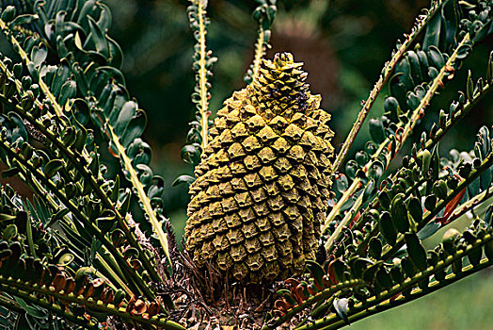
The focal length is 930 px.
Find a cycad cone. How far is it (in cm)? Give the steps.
Position in the image: (262, 179)
Endpoints: (240, 281), (291, 55)
Span in pixels = √((291 - 240)² + (281 - 55)²) = 232 px
Real span ≈ 41.0 cm
Depth = focal length × real span / span in pixels = 930 × 41.0 / 232 = 164.4 cm
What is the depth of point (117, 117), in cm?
192.1
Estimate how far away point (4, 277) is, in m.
1.323
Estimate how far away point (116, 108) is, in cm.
191.8
